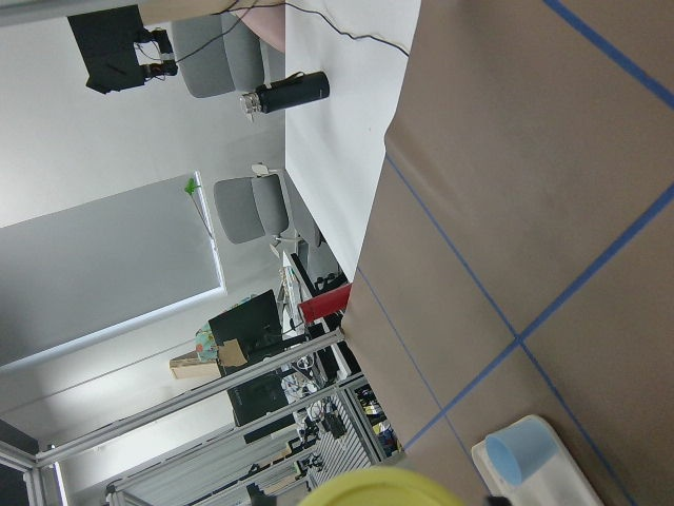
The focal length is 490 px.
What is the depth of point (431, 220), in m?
0.835
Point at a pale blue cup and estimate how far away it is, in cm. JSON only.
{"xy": [518, 450], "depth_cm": 68.0}
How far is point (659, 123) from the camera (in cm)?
42.6
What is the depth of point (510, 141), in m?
0.599
